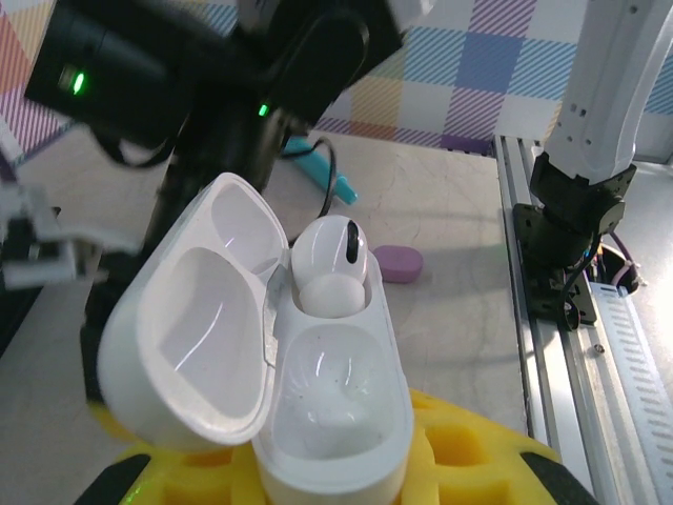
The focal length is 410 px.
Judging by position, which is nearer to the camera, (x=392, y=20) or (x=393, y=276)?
(x=392, y=20)

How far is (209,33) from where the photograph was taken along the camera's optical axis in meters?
0.196

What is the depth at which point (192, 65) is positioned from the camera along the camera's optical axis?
18.9cm

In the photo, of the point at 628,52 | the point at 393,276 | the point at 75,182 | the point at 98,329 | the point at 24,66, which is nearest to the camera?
the point at 98,329

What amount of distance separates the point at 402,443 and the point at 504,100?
0.766 meters

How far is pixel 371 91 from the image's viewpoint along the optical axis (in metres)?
0.741

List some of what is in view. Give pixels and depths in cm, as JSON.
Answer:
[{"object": "lid", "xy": [200, 347], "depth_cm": 5.4}]

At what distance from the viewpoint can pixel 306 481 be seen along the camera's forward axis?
4.8 centimetres

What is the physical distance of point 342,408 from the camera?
0.192ft

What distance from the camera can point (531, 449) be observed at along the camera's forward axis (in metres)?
0.061

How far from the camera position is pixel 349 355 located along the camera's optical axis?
6.5 centimetres

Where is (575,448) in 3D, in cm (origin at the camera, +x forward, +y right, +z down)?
(34.8, 20.9, 16.6)

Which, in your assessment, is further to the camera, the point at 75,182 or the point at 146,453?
the point at 75,182

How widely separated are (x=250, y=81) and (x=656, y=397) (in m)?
0.450

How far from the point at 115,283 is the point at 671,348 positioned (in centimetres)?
52.0

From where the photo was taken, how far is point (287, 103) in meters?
0.201

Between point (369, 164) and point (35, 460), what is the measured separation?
21.22 inches

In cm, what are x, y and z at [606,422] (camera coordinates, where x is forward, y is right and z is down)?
(36.5, 24.7, 15.1)
